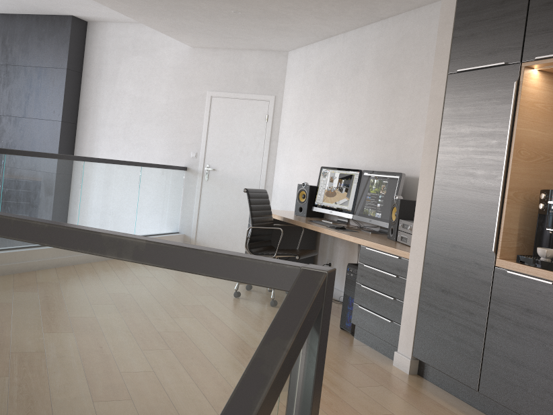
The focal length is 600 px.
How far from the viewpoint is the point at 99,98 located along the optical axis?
8581mm

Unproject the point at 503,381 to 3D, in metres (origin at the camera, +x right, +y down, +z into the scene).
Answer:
(1.17, 0.90, 3.04)

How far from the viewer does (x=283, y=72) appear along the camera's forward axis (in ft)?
24.7

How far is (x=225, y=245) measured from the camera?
7.86m

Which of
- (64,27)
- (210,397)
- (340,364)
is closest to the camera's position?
(210,397)

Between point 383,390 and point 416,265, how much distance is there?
823 millimetres

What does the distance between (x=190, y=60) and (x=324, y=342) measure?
24.2 ft

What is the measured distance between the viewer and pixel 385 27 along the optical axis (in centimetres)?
547

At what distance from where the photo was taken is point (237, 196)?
7.79m

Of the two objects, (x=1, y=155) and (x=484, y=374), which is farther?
(x=1, y=155)

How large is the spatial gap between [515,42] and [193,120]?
17.8 ft

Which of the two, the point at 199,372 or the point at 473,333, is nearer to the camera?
the point at 199,372

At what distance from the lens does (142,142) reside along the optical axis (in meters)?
8.32

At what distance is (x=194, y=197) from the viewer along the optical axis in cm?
803

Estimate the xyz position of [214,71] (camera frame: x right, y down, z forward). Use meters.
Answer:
(-0.82, -1.80, 7.90)

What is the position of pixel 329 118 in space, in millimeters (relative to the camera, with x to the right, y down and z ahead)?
(565, -948, 6339)

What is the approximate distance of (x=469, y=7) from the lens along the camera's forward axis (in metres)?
3.51

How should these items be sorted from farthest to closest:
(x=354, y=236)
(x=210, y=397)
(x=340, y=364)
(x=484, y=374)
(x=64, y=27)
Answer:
(x=64, y=27)
(x=354, y=236)
(x=340, y=364)
(x=484, y=374)
(x=210, y=397)

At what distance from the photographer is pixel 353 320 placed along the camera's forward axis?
4.44m

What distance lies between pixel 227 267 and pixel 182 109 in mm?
7166

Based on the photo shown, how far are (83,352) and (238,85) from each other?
22.1 feet

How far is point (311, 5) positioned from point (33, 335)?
180 inches

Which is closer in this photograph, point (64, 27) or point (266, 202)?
point (266, 202)
